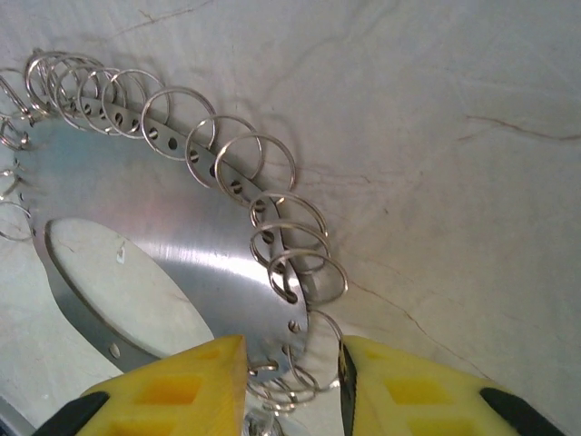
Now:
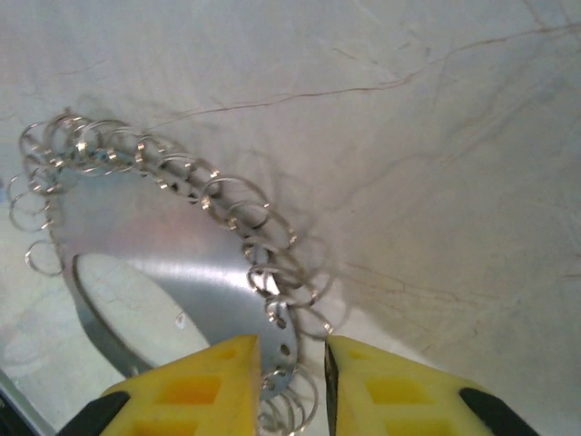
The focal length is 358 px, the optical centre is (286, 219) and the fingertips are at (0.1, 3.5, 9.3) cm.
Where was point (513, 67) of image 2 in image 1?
out of view
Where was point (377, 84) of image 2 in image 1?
out of view
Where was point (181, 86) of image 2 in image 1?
[109, 4]
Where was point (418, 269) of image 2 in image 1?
[333, 157]
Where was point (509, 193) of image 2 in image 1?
[408, 64]
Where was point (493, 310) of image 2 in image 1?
[400, 186]
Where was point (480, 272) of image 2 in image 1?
[387, 150]
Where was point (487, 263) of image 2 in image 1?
[392, 139]
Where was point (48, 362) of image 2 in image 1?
[9, 339]
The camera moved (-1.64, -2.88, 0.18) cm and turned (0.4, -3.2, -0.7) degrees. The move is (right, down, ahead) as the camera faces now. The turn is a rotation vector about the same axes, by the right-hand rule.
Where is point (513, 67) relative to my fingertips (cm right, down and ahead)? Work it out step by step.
Match in image 1: out of view, so can't triangulate
Depth ≈ 7.4 cm
Right of the camera = (x - centre x) · depth / focal length = (513 - 286) · 7.4 / 358 = 4.7 cm
Down from the camera = (y - centre y) · depth / focal length = (67 - 219) · 7.4 / 358 = -3.1 cm
Offset = (right, down, depth) - fingertips = (4.7, -3.1, 7.4) - (0.1, 3.5, 9.3) = (4.6, -6.6, -1.9) cm
Would closing now pinch that exact spot? no
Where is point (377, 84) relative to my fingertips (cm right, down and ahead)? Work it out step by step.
Match in image 1: out of view, so can't triangulate
Depth ≈ 9.0 cm
Right of the camera = (x - centre x) · depth / focal length = (377 - 286) · 9.0 / 358 = 2.3 cm
Down from the camera = (y - centre y) · depth / focal length = (84 - 219) · 9.0 / 358 = -3.4 cm
Offset = (right, down, depth) - fingertips = (2.3, -3.4, 9.0) - (0.1, 3.5, 9.3) = (2.2, -6.9, -0.3) cm
Would closing now pinch that exact spot? no
